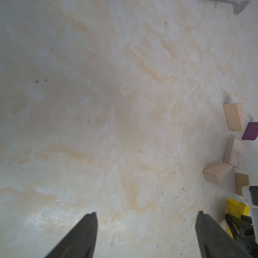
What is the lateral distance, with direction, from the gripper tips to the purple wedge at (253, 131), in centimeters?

It's 28.9 centimeters to the right.

